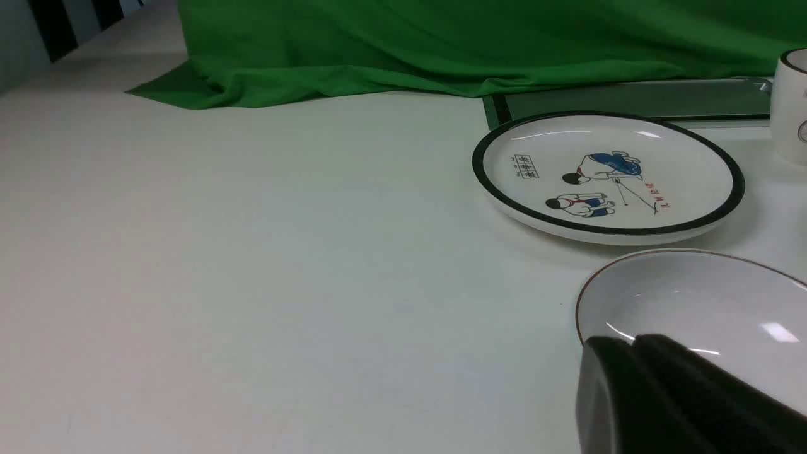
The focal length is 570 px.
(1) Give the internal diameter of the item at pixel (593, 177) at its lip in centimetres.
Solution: 17.7
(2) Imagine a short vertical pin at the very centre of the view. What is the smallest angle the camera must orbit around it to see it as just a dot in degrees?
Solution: 56
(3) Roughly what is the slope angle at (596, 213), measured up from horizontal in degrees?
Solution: 1
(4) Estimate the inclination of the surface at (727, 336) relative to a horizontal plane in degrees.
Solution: 0
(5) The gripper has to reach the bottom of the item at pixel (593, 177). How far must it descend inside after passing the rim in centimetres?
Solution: 1.8
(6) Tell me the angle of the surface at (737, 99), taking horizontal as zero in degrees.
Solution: 1
